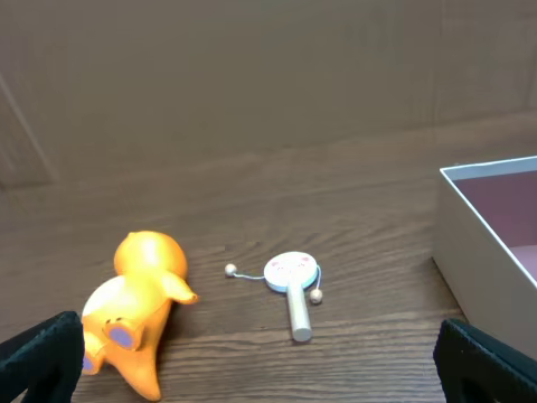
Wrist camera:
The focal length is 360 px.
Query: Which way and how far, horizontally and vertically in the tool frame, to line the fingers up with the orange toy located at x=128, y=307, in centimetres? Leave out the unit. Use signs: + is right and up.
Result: [-9.2, -10.1]
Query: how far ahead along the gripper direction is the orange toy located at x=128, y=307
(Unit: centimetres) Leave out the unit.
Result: 12.0
